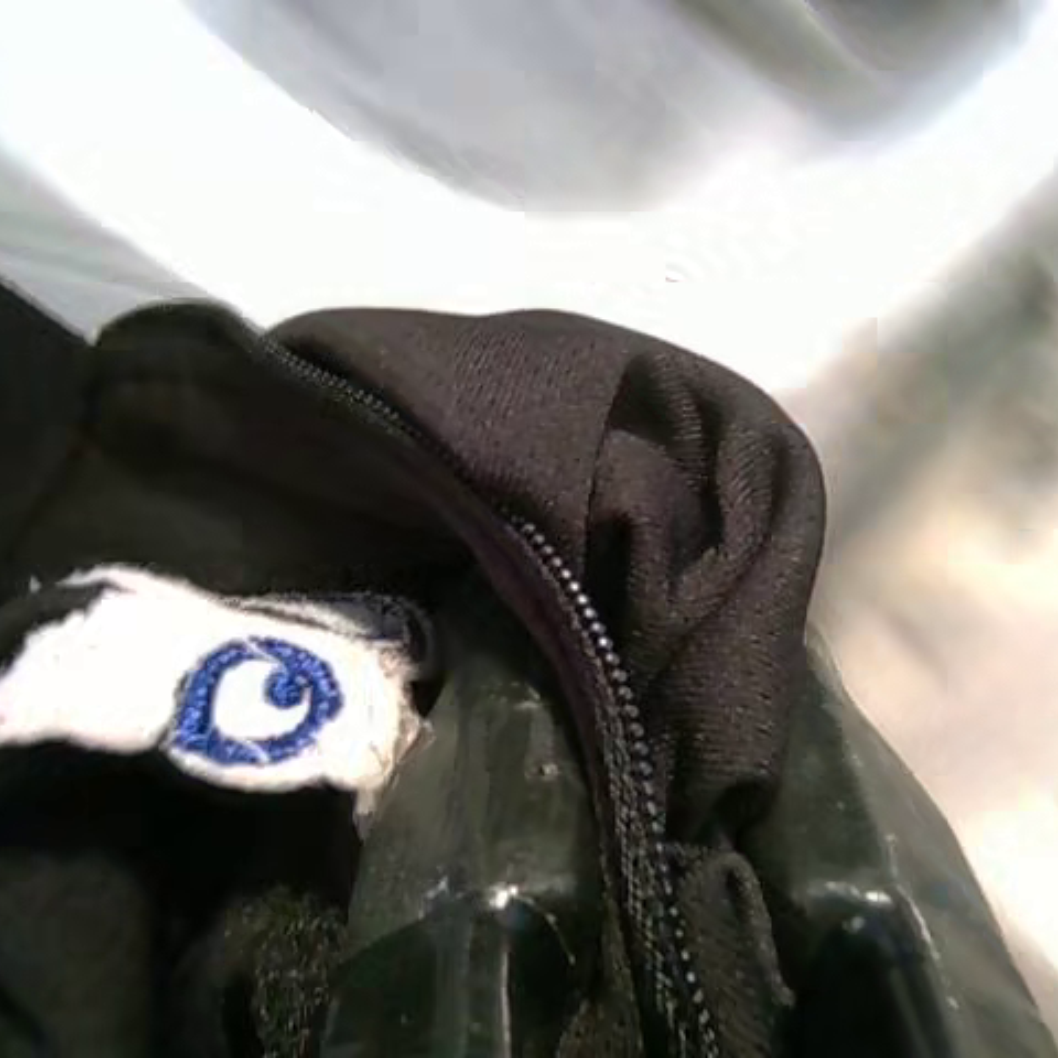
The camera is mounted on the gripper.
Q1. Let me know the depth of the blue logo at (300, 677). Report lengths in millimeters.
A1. about 80mm

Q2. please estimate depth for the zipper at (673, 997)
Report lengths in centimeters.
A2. about 6cm

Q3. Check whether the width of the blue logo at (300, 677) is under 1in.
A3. yep

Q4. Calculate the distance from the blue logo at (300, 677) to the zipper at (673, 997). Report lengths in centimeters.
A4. about 4cm

